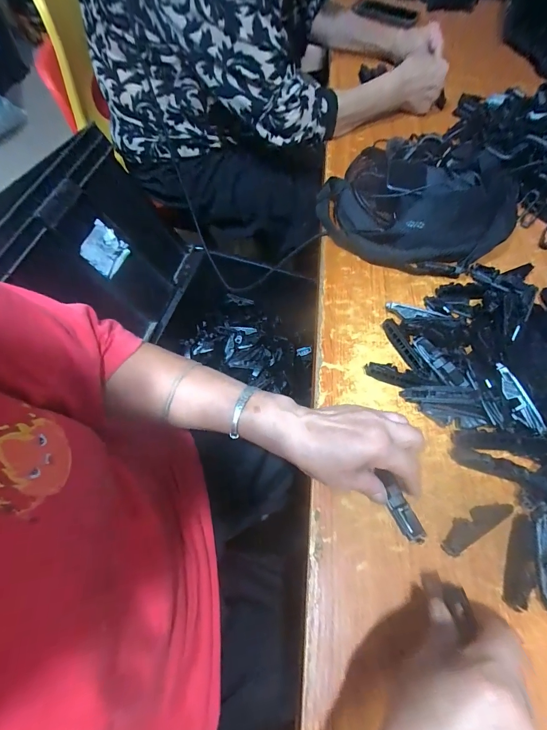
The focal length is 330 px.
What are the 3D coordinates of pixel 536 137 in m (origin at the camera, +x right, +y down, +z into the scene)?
(0.436, -0.377, 0.552)

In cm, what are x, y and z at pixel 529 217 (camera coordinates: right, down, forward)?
(42.0, -24.2, 54.6)

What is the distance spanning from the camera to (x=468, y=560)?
0.315 meters

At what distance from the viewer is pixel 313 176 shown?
26.40 inches

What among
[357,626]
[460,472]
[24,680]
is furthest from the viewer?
[460,472]

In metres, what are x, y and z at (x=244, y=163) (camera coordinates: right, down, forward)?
(-0.062, -0.438, 0.723)

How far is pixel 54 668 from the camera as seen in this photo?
7.19 inches

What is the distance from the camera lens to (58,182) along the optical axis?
1.902 ft

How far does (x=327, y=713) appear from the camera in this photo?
26.3 centimetres

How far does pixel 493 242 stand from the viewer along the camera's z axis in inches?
18.52

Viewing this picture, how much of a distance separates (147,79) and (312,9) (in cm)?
46.0

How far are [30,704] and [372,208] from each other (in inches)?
23.17

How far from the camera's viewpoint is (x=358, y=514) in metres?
0.328

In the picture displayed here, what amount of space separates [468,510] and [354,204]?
424mm

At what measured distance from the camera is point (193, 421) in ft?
1.059

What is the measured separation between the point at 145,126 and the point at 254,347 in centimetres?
50.5

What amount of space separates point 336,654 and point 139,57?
87.3 cm

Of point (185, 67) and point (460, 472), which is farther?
point (185, 67)

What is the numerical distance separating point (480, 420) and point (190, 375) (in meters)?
0.312

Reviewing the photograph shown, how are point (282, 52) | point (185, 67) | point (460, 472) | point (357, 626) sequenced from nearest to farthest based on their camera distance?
1. point (357, 626)
2. point (460, 472)
3. point (282, 52)
4. point (185, 67)

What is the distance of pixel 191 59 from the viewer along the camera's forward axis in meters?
0.562

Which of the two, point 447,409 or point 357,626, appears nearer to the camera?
point 357,626
